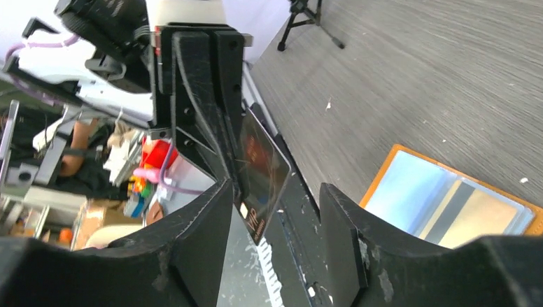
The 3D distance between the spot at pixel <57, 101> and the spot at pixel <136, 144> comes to eighty-three centimetres.
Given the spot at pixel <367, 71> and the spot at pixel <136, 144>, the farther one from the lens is the spot at pixel <136, 144>.
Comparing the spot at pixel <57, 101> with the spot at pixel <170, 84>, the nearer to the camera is the spot at pixel <170, 84>.
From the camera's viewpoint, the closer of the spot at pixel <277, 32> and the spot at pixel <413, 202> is the spot at pixel <413, 202>.
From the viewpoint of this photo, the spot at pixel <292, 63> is sixty-one centimetres away.
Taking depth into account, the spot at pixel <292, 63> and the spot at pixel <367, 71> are twenty-one centimetres apart.
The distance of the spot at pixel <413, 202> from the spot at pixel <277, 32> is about sixty centimetres.
